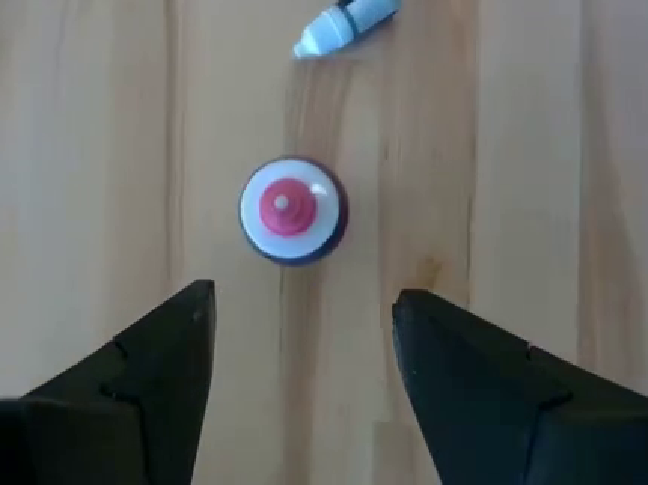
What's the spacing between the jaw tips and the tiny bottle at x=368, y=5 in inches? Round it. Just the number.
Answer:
6
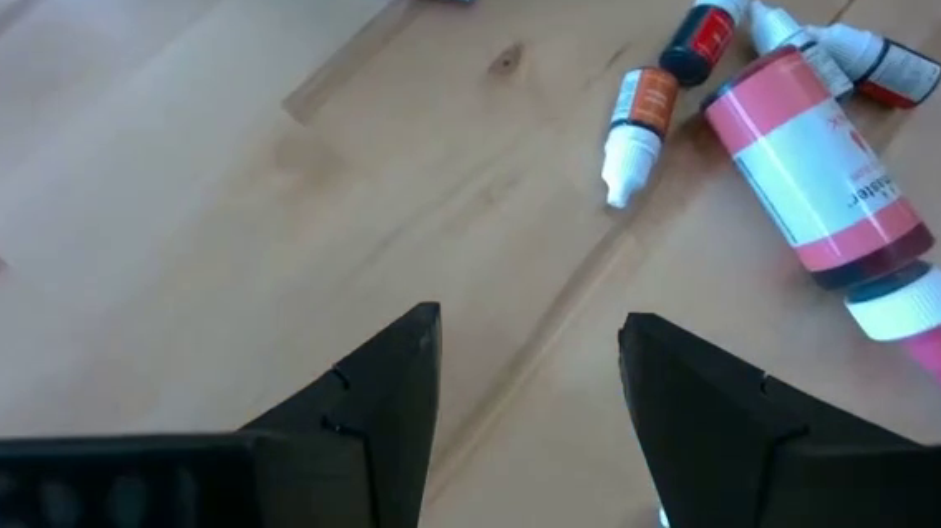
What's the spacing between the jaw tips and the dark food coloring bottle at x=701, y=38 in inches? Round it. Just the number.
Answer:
5
